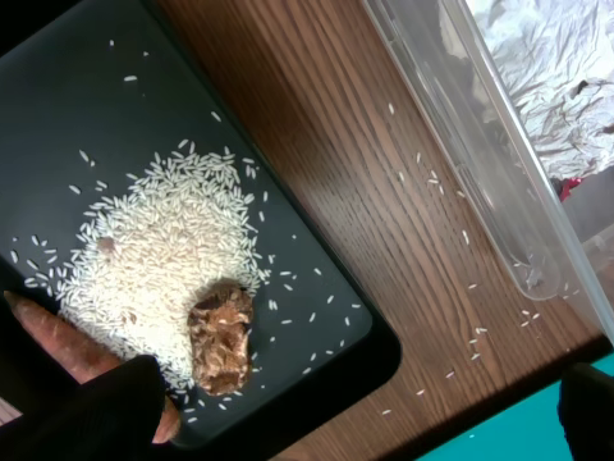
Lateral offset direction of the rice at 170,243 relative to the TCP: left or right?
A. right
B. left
B
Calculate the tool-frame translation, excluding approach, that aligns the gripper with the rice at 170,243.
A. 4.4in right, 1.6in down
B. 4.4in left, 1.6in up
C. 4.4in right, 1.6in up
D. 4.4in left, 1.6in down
D
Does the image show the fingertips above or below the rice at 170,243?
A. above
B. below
B
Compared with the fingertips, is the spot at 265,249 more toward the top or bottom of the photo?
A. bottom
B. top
B
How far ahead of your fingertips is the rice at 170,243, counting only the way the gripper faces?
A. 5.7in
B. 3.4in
A
